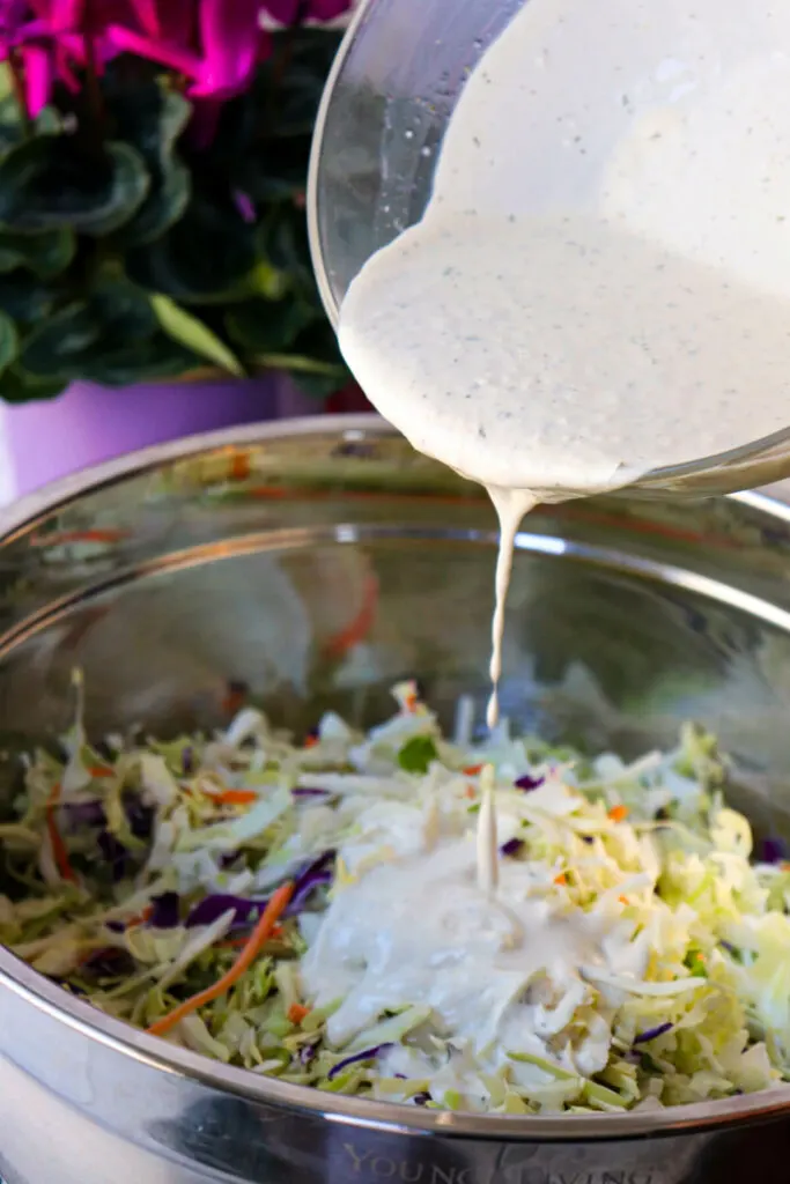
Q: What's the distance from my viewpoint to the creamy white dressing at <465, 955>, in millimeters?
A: 567 mm.
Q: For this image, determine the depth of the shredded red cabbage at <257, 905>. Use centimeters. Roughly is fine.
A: 61 cm.
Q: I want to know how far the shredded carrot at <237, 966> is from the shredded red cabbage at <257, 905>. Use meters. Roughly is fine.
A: 0.03 m.
